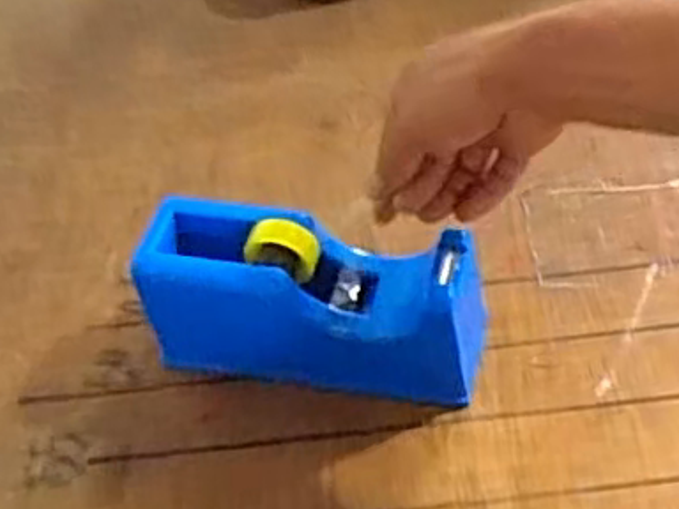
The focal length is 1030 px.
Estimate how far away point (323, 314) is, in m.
0.59
